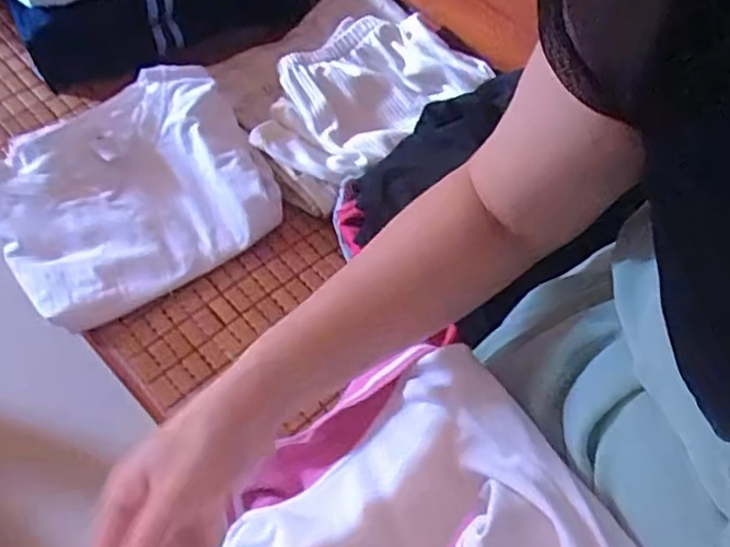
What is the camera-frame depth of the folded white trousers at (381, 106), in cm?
69.1
